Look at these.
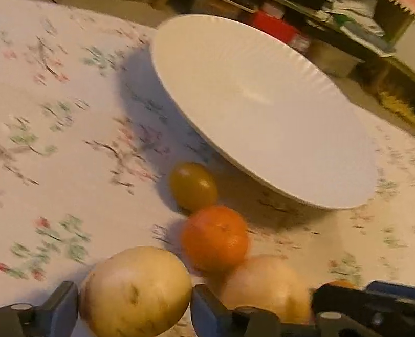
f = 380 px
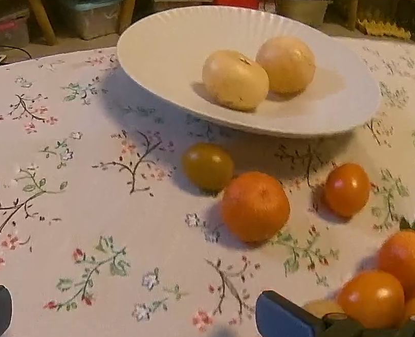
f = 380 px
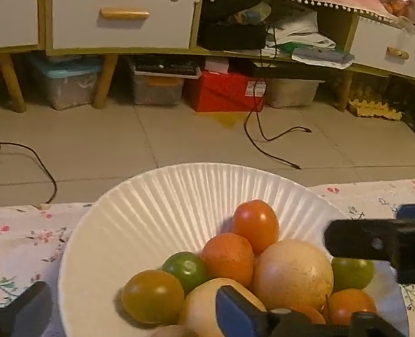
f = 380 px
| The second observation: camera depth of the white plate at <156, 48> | 0.308 m |
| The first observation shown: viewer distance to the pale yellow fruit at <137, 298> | 0.126 m |
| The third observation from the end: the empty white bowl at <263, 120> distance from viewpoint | 0.337 m |
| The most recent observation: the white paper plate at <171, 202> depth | 0.257 m |
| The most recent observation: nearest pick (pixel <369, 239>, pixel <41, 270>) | pixel <369, 239> |
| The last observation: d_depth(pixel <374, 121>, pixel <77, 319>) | 1.219 m |
